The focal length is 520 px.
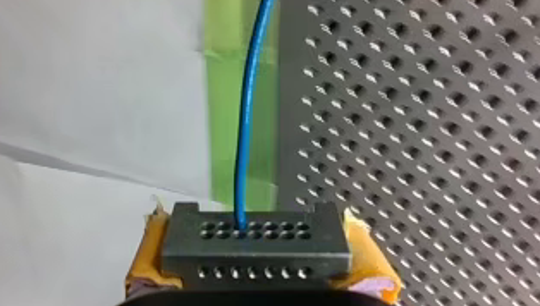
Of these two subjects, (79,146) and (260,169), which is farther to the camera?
(79,146)

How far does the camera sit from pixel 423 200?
1.172 feet

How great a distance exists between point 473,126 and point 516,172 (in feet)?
0.136

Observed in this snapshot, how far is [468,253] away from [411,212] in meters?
0.050

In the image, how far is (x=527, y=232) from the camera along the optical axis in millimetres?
349

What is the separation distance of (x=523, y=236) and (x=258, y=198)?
182 millimetres

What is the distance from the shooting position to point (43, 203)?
46.3 centimetres

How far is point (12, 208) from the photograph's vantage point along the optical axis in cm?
48.0

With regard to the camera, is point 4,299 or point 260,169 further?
point 4,299

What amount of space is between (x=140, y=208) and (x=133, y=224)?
21mm

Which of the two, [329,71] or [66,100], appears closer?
[329,71]

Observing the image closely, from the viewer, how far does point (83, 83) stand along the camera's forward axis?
39.3cm

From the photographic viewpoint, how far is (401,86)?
0.326 metres

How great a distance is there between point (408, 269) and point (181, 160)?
0.188m

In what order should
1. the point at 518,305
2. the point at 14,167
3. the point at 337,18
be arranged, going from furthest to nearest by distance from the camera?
the point at 14,167
the point at 518,305
the point at 337,18

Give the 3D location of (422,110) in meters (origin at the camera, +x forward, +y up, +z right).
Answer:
(0.330, 0.026, 0.095)

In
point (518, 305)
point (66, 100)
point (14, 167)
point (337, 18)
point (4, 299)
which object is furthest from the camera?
point (4, 299)

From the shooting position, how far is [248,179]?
1.269 feet

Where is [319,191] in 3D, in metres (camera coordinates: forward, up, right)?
(0.380, -0.028, 0.036)

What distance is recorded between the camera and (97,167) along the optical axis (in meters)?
0.426

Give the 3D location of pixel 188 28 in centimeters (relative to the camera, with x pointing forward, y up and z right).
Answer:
(34.7, 8.4, -5.5)

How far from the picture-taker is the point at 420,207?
0.360m

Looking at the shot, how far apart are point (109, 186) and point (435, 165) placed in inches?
10.17
